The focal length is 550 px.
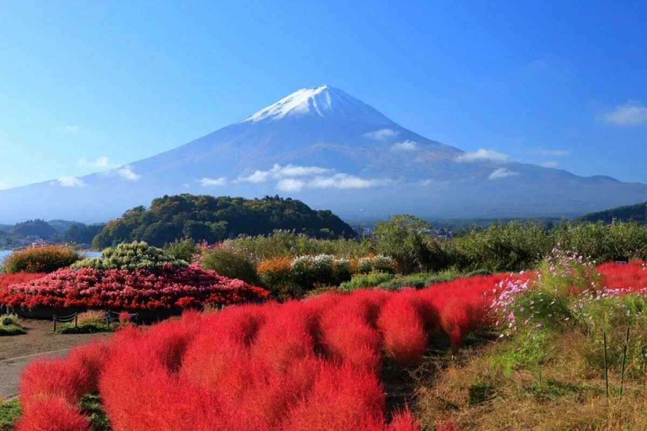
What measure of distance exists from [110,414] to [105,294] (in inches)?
308

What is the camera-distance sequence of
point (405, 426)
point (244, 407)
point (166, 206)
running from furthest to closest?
point (166, 206), point (244, 407), point (405, 426)

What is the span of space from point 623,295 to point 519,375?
3.30m

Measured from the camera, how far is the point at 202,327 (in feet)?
20.4

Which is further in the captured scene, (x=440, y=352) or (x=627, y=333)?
(x=440, y=352)

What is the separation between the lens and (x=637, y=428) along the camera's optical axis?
3.24 meters

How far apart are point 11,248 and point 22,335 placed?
1221 cm

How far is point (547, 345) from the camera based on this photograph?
224 inches

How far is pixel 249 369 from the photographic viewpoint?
397 centimetres

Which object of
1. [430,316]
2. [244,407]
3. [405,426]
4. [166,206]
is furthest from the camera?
[166,206]

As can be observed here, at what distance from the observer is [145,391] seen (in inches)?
139

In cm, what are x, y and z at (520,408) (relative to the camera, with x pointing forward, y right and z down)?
(401, 144, 141)

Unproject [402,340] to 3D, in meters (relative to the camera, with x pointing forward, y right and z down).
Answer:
(5.64, 0.81, 1.29)

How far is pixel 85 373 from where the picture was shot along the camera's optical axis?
15.8 feet

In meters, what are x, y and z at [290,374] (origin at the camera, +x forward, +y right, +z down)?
(3.96, -0.24, 1.15)

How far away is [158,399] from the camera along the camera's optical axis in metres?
3.23

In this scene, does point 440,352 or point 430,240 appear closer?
point 440,352

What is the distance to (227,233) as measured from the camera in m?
35.0

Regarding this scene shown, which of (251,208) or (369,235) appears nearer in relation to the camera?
(369,235)

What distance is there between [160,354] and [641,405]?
3.97 m

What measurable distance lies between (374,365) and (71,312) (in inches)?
314

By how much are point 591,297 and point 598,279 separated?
8.28 feet

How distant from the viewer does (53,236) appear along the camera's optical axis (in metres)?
33.5
